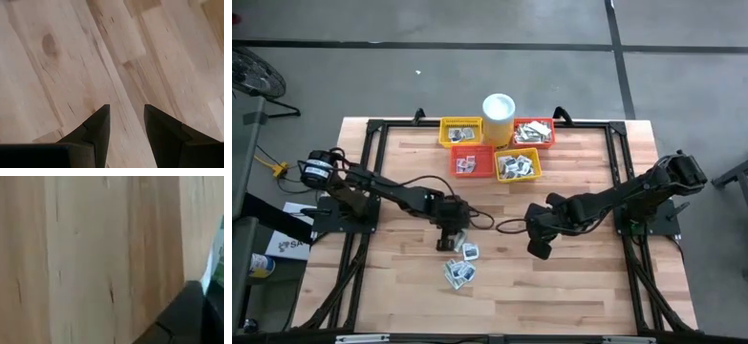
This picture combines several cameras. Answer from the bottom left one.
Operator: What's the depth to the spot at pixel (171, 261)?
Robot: Looks like 10.0 cm.
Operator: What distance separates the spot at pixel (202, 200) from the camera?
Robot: I'd say 9.8 cm.
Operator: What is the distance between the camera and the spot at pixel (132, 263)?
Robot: It's 10.1 cm away.
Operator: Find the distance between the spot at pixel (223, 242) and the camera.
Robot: 9.9 cm.
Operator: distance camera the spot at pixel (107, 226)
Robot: The camera is 10.1 cm from the spot at pixel (107, 226).
